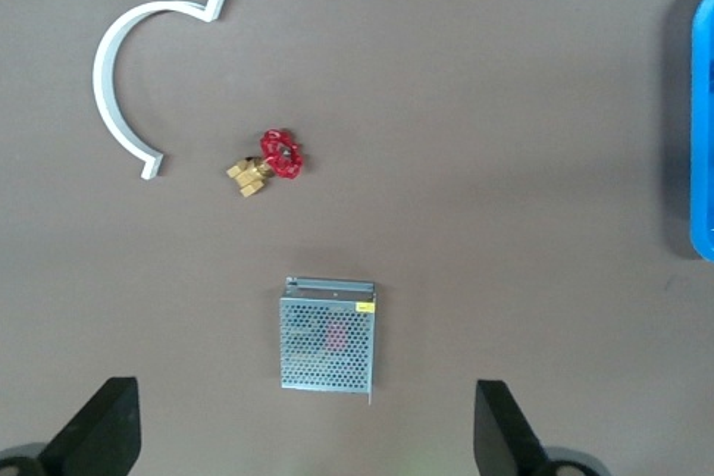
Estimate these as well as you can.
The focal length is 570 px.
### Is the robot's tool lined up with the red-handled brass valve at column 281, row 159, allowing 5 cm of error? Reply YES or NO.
NO

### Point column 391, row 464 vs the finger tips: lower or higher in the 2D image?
lower

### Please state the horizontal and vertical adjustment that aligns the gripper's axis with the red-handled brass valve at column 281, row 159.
left 4.9 cm, then up 6.3 cm

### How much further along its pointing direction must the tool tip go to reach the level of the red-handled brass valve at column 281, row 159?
38.5 cm

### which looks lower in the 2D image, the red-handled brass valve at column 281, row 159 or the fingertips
the fingertips

